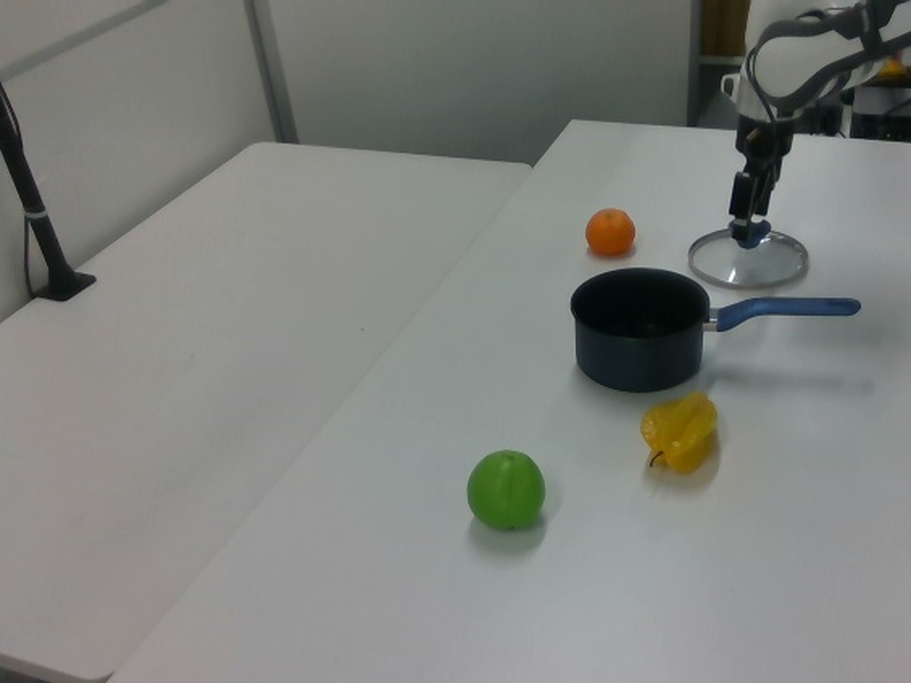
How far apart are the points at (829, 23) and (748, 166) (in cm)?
26.9
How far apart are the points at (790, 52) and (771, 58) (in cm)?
2.4
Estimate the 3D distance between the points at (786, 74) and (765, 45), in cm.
4.5
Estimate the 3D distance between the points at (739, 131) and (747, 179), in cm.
7.1
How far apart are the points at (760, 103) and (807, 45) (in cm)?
17.0
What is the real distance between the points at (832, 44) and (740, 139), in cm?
25.0
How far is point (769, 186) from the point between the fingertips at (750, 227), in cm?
6.4
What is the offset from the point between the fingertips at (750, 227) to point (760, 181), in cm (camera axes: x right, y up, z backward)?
-0.5, 5.1, 7.6
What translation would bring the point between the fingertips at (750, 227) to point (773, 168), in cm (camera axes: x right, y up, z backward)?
1.8, 7.3, 5.4
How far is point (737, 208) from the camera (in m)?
1.336
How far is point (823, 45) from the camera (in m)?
1.083
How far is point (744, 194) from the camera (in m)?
1.311
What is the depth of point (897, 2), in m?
1.018
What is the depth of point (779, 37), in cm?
111.5
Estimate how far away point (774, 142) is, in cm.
129.4
